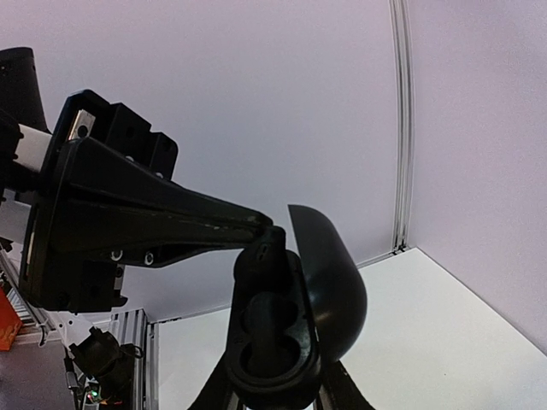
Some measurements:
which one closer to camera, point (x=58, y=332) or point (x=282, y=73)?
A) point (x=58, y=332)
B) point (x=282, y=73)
A

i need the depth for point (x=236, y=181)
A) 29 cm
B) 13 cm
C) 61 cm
C

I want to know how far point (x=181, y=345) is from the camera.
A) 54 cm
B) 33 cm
A

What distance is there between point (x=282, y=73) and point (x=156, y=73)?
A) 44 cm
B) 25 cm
B

